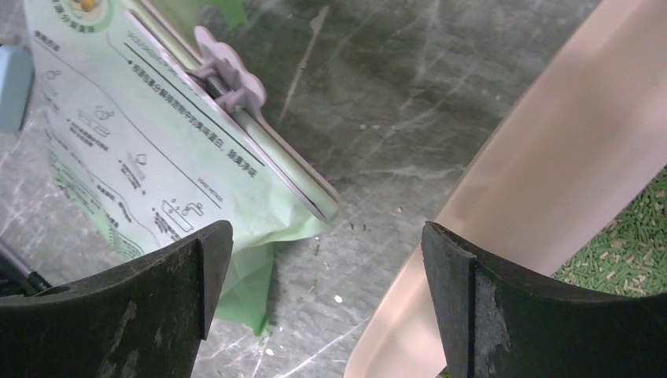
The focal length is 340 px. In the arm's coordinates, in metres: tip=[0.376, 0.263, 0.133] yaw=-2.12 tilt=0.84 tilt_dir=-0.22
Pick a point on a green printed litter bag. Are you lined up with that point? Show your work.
Green printed litter bag: at (167, 165)
Spot straight below the gripper: (388, 198)
Offset right in the picture: about -0.106 m
Offset up in the picture: about 0.028 m
Picture right, in the arm's axes = (cos(yaw), sin(yaw)) = (cos(-2.12), sin(-2.12)) = (-0.522, -0.853)
Picture up, in the arm's axes = (-sin(yaw), cos(yaw)) = (0.853, -0.522)
Move = offset right * picture right + offset up * picture up = -0.106 * (-0.522, -0.853) + 0.028 * (0.853, -0.522) = (0.079, 0.076) m
Target = tip + move = (0.376, 0.263) + (0.079, 0.076) = (0.455, 0.339) m
Distance to move = sqrt(0.079^2 + 0.076^2) = 0.110 m
Lined up (within 0.02 m)? 0.110 >= 0.02, so no
